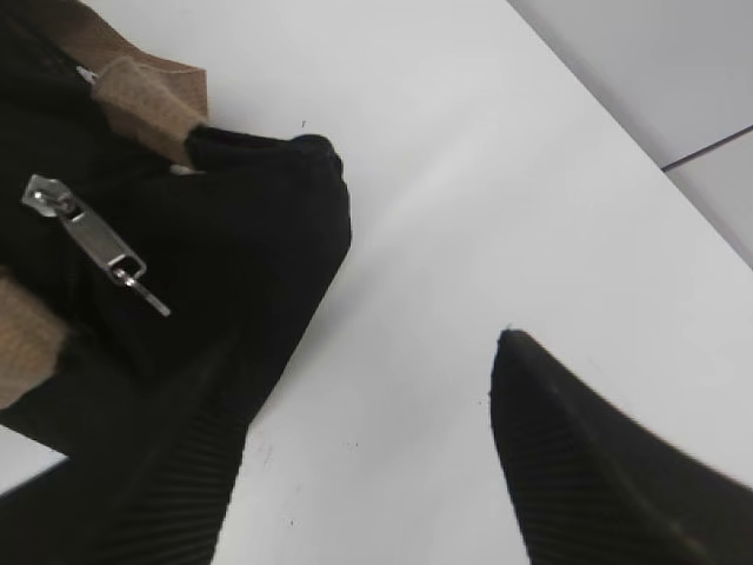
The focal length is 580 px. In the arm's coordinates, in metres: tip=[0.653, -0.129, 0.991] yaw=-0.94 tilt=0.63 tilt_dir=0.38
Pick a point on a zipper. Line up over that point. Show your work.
Zipper: pixel (45, 194)
Going straight down, the gripper lands at: (302, 372)
Offset right in the picture ≈ -0.075 m
Offset up in the picture ≈ 0.045 m
Picture right, in the arm's axes = (cos(yaw), sin(yaw)) = (cos(-0.94), sin(-0.94)) = (0.590, -0.808)
Picture up, in the arm's axes = (-sin(yaw), cos(yaw)) = (0.808, 0.590)
Move = offset right · picture right + offset up · picture up = -0.075 · (0.590, -0.808) + 0.045 · (0.808, 0.590) = (-0.008, 0.087) m
Goal = tip + move = (0.653, -0.129) + (-0.008, 0.087) = (0.645, -0.042) m
Length of the move = √((-0.008)² + 0.087²) = 0.087 m
Lined up before the move (within 0.02 m)? 0.087 ≥ 0.02, so no
